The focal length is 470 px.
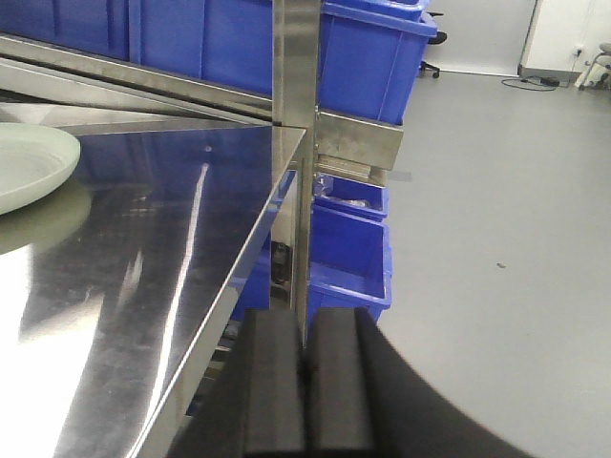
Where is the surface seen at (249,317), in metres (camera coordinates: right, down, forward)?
(-0.012, 0.023, 0.106)

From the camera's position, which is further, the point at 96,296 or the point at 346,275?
the point at 346,275

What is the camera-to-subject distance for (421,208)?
2154mm

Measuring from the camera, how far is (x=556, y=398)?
1.209m

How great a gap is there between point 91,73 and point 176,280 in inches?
20.72

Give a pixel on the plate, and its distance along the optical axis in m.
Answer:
(30, 162), 0.474 m

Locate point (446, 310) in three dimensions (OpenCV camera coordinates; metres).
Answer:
(0.452, 0.311, 1.516)

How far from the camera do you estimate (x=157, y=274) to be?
342 millimetres

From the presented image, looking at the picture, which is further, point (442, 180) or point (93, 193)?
point (442, 180)

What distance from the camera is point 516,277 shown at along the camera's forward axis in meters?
1.709

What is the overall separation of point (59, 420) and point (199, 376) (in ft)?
0.275

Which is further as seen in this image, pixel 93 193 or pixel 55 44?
pixel 55 44

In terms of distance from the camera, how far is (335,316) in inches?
4.19

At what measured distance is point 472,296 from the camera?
1.565m

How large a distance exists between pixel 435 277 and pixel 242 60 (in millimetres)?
1215

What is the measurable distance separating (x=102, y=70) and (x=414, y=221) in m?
1.550

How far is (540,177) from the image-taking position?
100.34 inches

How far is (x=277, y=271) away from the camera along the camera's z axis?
0.790m
